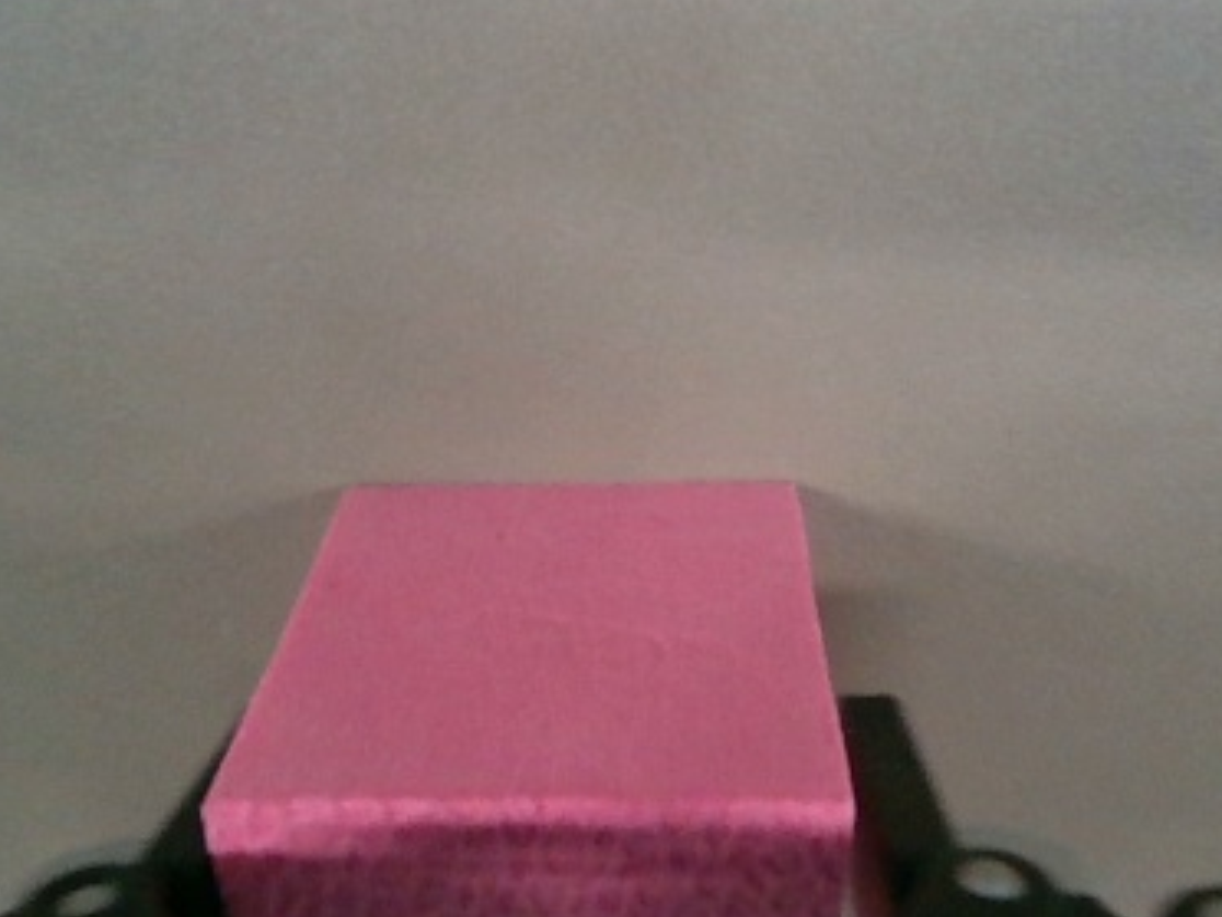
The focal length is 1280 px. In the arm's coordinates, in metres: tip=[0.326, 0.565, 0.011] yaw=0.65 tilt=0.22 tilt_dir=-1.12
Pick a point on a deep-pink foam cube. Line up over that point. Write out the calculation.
Deep-pink foam cube: pixel (540, 705)
Spot straight below the gripper: (577, 741)
Offset right in the image ≈ 0.000 m
Offset up in the image ≈ 0.029 m
Image right, in the arm's axes = (cos(yaw), sin(yaw)) = (cos(0.65), sin(0.65)) = (0.796, 0.605)
Image up, in the arm's axes = (-sin(yaw), cos(yaw)) = (-0.605, 0.796)
Move = offset right × image right + offset up × image up = 0.000 × (0.796, 0.605) + 0.029 × (-0.605, 0.796) = (-0.018, 0.023) m
Target = tip + move = (0.326, 0.565) + (-0.018, 0.023) = (0.308, 0.588) m
Length of the move = √((-0.018)² + 0.023²) = 0.029 m
Lined up already (within 0.02 m)? 0.029 ≥ 0.02, so no
